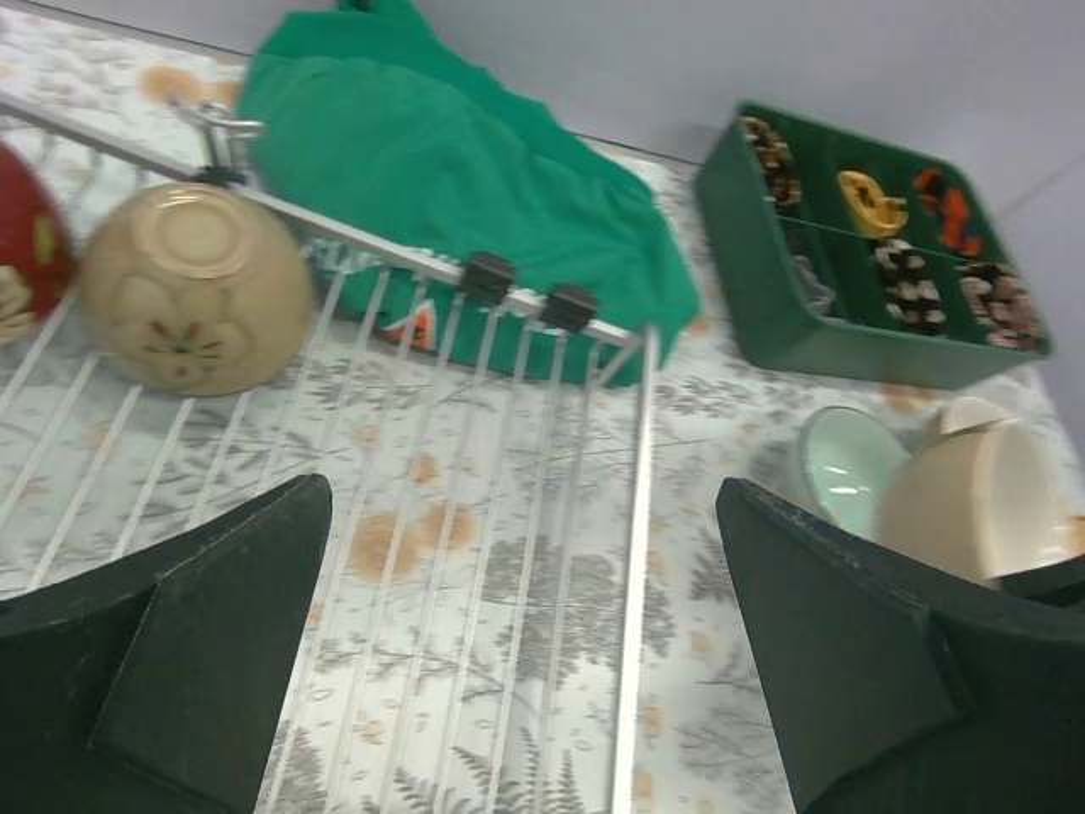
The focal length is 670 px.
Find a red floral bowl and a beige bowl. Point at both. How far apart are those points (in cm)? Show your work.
Red floral bowl: at (36, 246), depth ~ 29.4 cm
Beige bowl: at (197, 287), depth ~ 29.3 cm
Offset across the image ~ 7.6 cm
Depth offset = 29.4 - 29.3 = 0.1 cm
Straight-line distance = sqrt(offset across the image**2 + depth offset**2) = sqrt(7.6**2 + 0.1**2) = 7.6 cm
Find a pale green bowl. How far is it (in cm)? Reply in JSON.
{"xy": [845, 458], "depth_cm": 50.7}
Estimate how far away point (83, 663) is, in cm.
6.8
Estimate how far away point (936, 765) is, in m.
0.073
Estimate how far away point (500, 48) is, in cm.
53.8
